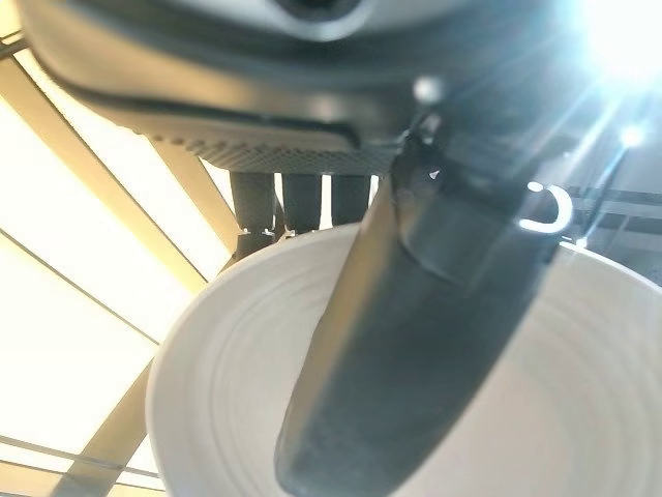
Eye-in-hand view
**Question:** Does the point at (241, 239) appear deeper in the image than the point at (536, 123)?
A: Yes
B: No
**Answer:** A

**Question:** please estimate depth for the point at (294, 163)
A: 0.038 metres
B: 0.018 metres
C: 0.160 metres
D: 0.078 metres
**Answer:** D

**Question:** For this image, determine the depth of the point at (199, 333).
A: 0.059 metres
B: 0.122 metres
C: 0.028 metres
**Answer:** B

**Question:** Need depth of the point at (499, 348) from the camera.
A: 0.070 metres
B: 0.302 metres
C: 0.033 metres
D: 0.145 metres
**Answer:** A

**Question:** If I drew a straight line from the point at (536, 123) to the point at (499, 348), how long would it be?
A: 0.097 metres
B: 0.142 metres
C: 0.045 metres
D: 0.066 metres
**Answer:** C

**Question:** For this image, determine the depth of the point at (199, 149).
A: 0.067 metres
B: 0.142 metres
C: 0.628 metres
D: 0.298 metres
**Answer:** A

